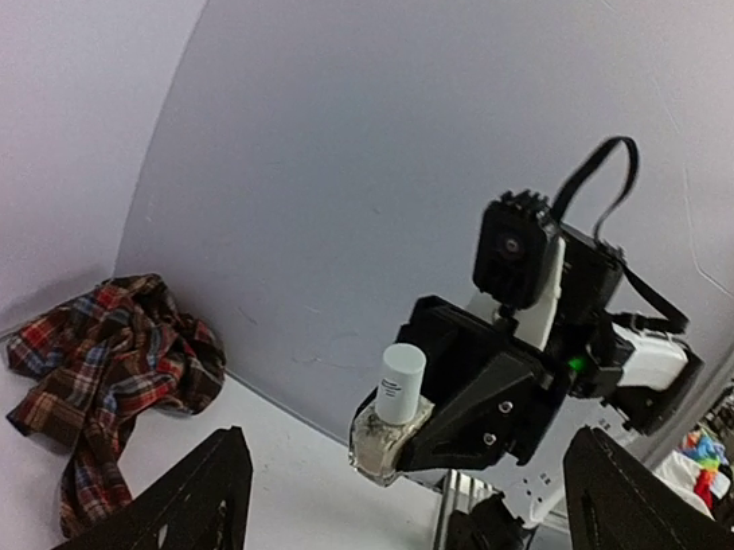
TCP lateral offset to the white cap: Left by 3 millimetres
fingertip plane to the white cap: 56 millimetres
